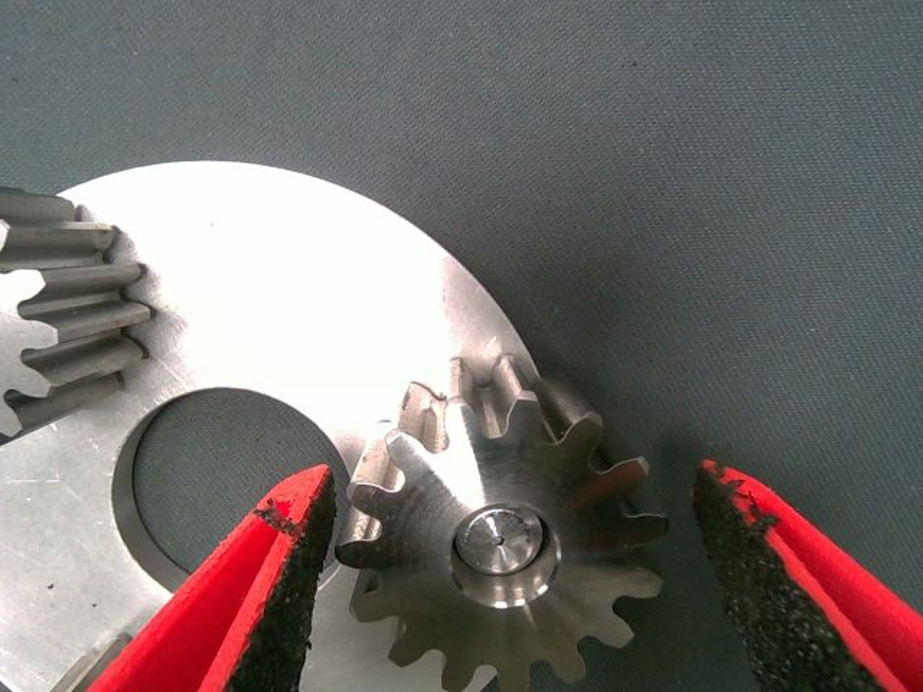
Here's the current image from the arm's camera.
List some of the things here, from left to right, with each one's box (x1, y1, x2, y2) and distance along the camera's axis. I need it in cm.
metal gear: [0, 189, 150, 443], 8.8 cm
round silver metal plate: [0, 161, 534, 692], 10.8 cm
metal gear: [337, 356, 666, 692], 8.6 cm
round silver metal plate: [456, 507, 544, 575], 8.7 cm

